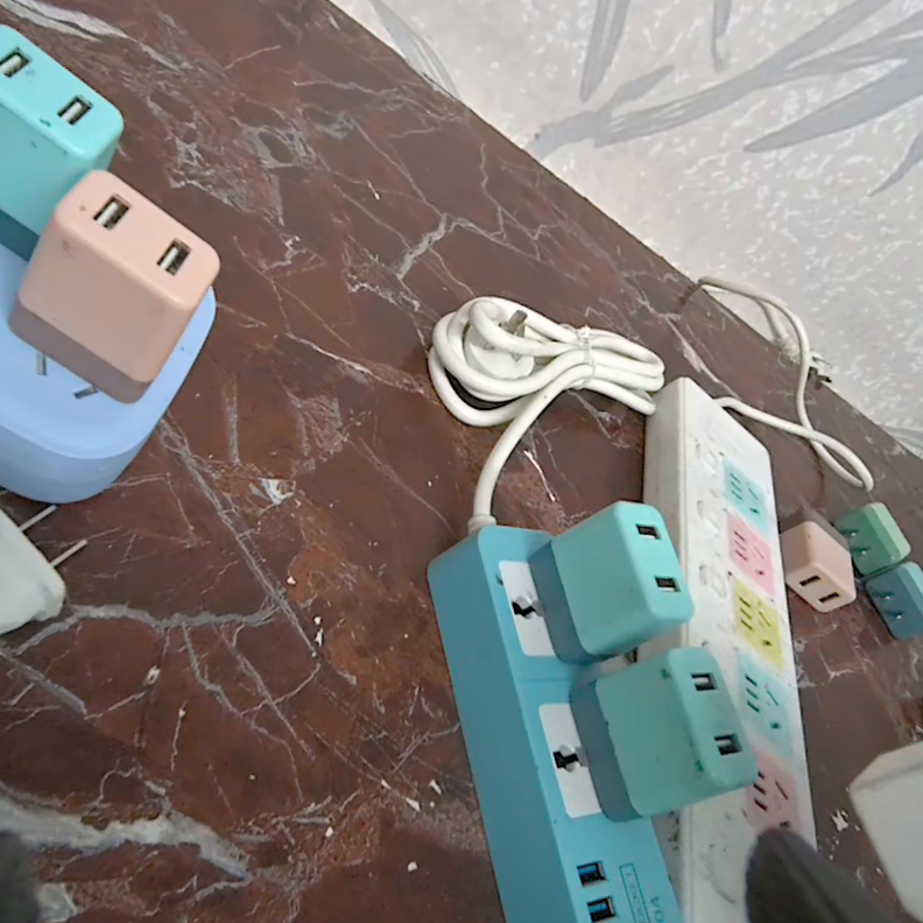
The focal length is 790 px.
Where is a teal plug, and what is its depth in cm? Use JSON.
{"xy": [653, 713], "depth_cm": 25.1}
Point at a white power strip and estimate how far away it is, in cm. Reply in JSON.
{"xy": [707, 471], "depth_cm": 43.0}
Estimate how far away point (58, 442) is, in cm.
21.4
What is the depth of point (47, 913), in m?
0.185
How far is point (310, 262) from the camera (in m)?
0.365
